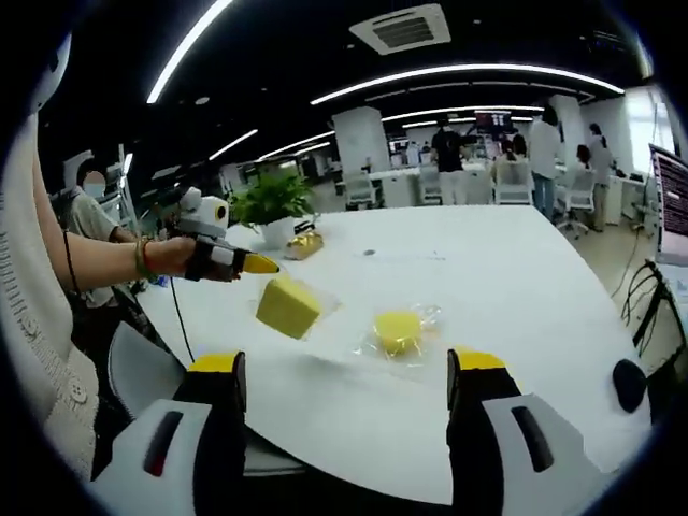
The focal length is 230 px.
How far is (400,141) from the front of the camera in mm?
5359

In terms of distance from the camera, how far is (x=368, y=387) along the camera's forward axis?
0.29 metres

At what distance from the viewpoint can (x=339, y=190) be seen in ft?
16.78

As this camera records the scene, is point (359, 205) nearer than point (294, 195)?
No

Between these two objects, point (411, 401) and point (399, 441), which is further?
point (411, 401)

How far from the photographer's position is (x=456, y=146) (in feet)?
7.89

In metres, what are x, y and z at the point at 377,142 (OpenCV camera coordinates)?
(0.803, -2.802, 5.176)

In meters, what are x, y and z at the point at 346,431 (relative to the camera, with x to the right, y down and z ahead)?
(0.001, 0.232, 0.230)

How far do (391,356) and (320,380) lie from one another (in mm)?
122

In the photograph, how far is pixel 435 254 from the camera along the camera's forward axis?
63.5 cm

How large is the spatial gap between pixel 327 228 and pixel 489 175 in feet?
8.41

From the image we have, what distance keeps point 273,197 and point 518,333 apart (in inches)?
36.81

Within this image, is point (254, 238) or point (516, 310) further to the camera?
point (254, 238)

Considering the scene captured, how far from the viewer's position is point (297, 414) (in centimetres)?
26.6

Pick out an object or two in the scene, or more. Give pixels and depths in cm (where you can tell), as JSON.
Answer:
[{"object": "white pillar", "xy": [361, 140], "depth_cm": 518.7}, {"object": "long white bench", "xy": [516, 280], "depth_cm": 42.0}, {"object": "air vent", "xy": [407, 28]}, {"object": "potted plant", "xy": [275, 204], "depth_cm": 90.7}]

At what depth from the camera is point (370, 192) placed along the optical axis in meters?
3.56

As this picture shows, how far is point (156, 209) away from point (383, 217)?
5.91m

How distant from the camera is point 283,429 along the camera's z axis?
0.24m
